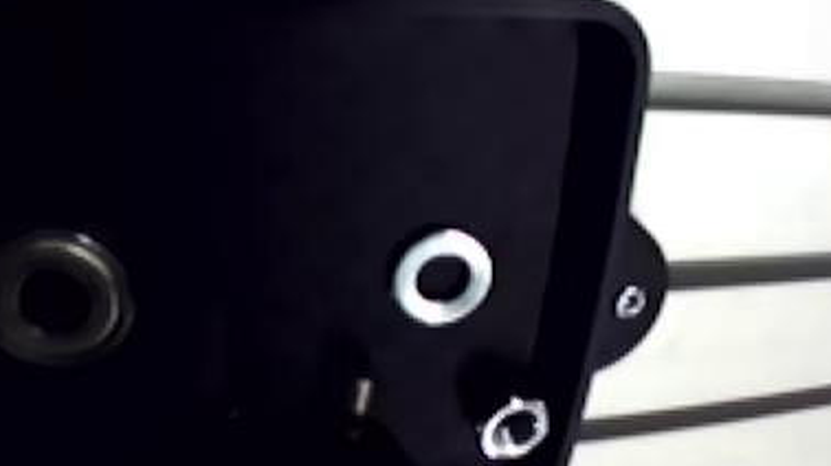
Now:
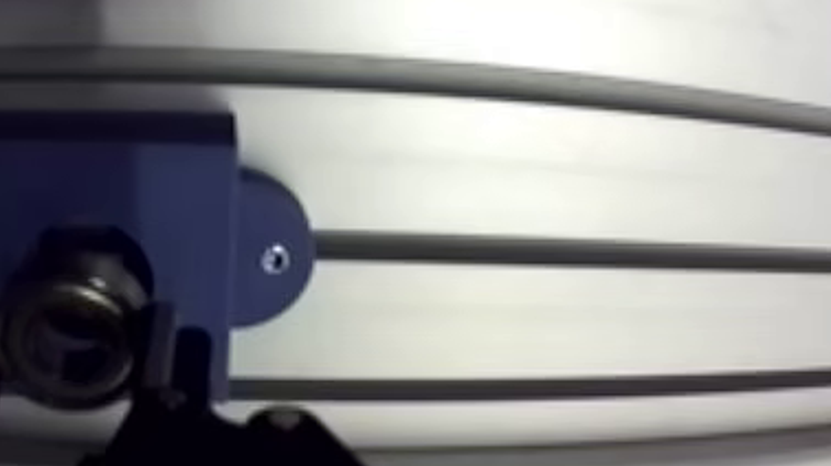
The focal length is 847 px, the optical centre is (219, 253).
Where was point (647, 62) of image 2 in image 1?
out of view
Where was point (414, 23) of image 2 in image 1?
out of view
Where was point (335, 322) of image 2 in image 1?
out of view
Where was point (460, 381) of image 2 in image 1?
out of view
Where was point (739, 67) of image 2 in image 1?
out of view
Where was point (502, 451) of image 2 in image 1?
out of view
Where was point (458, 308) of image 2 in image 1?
out of view
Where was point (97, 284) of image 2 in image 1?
out of view
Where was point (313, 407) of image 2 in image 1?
out of view
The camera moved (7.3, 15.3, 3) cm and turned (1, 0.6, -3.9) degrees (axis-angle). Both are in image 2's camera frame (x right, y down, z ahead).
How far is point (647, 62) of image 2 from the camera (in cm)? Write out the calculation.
Match in image 1: out of view, so can't triangulate
Depth ≈ 20.9 cm
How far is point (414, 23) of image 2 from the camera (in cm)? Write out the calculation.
Match in image 1: out of view, so can't triangulate
Depth ≈ 20.6 cm
